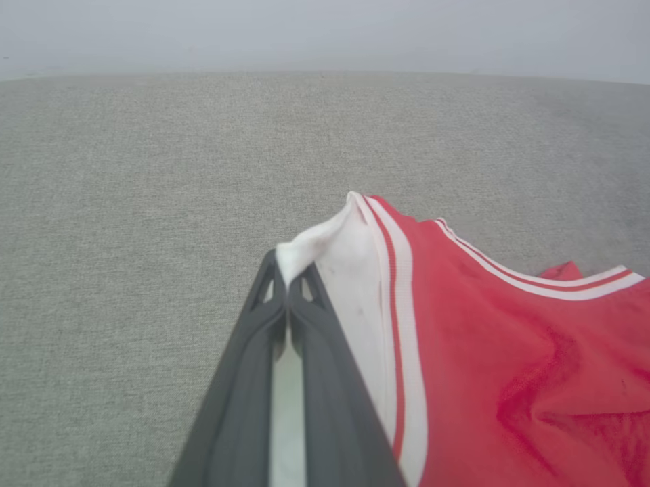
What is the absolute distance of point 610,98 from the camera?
411 millimetres

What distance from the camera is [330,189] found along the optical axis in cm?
26.2

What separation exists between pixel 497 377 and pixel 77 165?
0.333 m

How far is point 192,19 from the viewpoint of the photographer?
0.440 m

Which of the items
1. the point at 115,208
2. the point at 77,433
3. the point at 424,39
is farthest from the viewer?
the point at 424,39

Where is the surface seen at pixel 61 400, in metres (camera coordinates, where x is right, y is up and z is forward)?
(-0.143, -0.086, 0.169)

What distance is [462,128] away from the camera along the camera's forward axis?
328mm

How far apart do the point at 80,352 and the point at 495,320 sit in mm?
242

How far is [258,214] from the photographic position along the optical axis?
9.53 inches

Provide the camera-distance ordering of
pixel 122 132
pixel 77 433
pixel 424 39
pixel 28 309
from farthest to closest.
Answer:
1. pixel 424 39
2. pixel 122 132
3. pixel 28 309
4. pixel 77 433

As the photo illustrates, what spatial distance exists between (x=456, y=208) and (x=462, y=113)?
13.5cm

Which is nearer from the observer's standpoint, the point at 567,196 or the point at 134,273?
the point at 134,273

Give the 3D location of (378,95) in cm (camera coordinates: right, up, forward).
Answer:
(5.6, 15.7, 34.8)

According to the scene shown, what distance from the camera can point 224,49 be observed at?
48.2 centimetres

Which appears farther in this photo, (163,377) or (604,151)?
(604,151)

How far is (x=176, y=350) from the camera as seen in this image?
0.188 metres

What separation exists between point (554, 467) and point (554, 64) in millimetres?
682

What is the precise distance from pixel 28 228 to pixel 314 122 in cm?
24.3

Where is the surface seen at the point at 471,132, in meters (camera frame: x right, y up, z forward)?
(0.142, 0.109, 0.326)

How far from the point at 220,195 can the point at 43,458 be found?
0.606 feet

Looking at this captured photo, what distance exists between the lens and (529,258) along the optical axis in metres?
0.253

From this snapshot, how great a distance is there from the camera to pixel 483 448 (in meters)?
0.175

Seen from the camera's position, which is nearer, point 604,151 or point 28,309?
point 28,309
